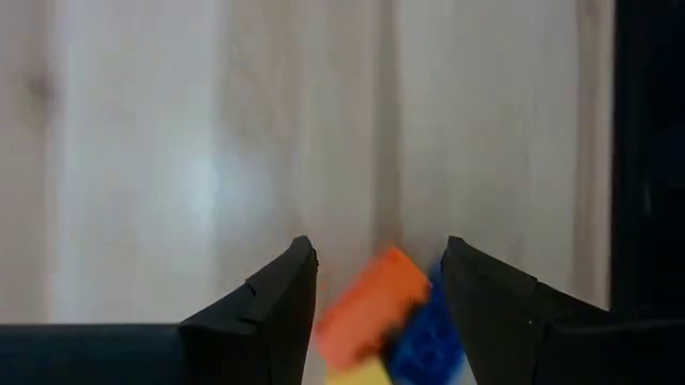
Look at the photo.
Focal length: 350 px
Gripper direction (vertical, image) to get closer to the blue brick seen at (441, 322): down.
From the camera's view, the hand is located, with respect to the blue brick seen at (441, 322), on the left.
